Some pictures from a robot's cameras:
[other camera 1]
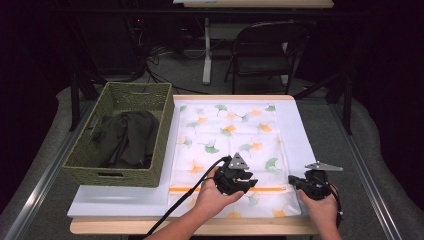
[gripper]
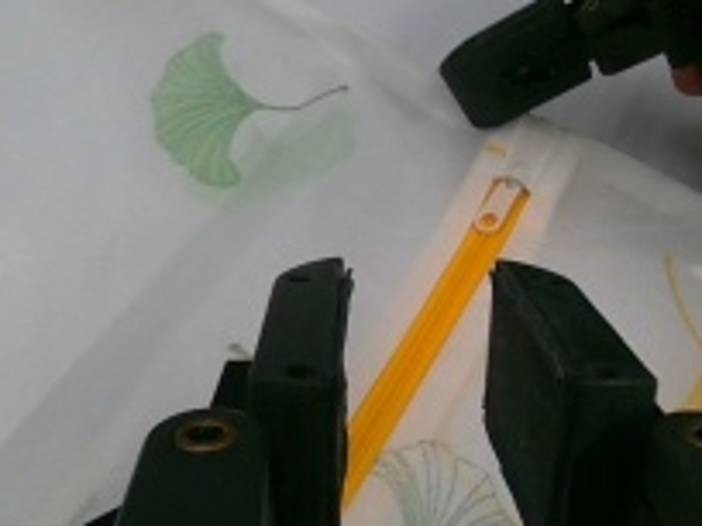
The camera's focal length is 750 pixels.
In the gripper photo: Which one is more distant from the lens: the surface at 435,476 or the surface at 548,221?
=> the surface at 548,221
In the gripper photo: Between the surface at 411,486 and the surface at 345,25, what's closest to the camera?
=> the surface at 411,486
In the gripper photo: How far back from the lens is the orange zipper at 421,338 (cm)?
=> approx. 20.6 centimeters
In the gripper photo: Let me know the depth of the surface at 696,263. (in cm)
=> approx. 24.0 centimeters
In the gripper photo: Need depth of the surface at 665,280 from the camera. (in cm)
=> approx. 23.3 centimeters
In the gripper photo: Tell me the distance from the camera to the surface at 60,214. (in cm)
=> approx. 21.4 centimeters
